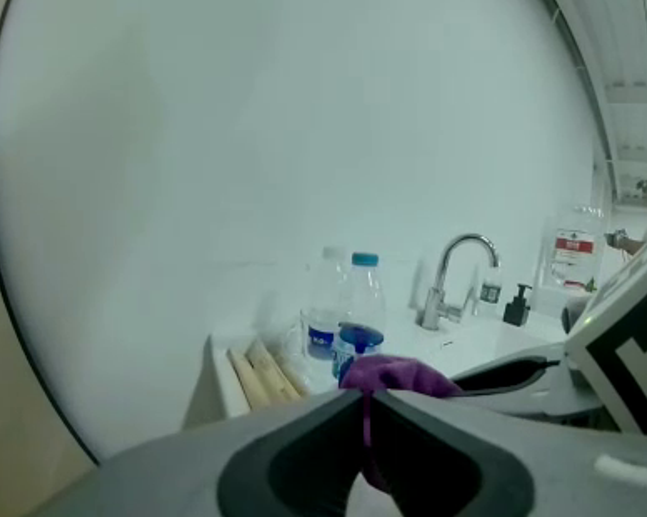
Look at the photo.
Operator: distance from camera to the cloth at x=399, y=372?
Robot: About 16.6 centimeters.
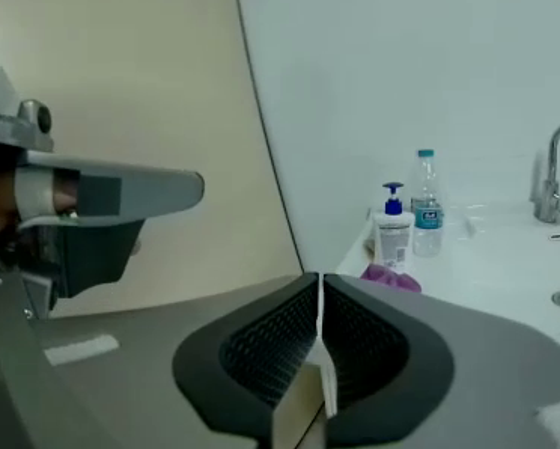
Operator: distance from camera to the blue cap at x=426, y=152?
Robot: About 37.4 centimeters.
